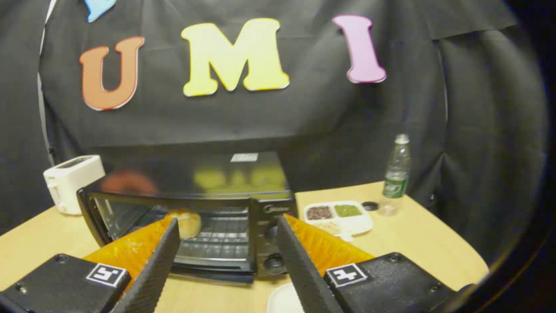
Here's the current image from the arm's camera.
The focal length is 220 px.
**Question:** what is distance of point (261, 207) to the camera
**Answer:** 25.9cm

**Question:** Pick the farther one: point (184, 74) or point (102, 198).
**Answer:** Point (184, 74)

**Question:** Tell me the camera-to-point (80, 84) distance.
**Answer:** 50.7cm

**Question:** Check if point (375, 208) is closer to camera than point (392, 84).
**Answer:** Yes

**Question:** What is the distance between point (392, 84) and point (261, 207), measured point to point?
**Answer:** 70.5cm

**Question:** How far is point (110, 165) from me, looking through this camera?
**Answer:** 59.6cm

